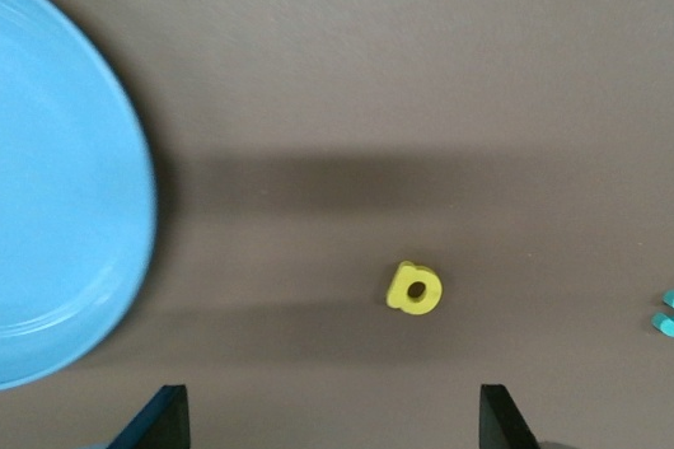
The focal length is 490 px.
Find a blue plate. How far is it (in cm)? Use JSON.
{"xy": [55, 193], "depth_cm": 22.7}
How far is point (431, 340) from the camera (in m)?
0.27
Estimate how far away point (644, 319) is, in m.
0.27
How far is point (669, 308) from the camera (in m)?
0.27
